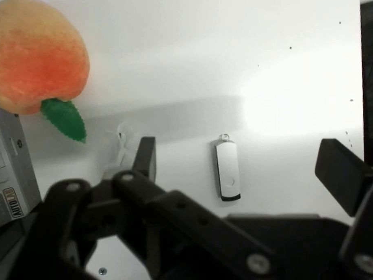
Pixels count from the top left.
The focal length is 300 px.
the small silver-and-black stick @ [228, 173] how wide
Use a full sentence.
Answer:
Width-wise, the small silver-and-black stick @ [228, 173] comes in at 2.0 centimetres.
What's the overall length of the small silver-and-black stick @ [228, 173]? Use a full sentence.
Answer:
Judging from the image, the small silver-and-black stick @ [228, 173] is about 6.1 centimetres long.
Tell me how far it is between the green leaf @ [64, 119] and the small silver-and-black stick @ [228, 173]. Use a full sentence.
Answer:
The distance from the green leaf @ [64, 119] to the small silver-and-black stick @ [228, 173] is 14.5 centimetres.
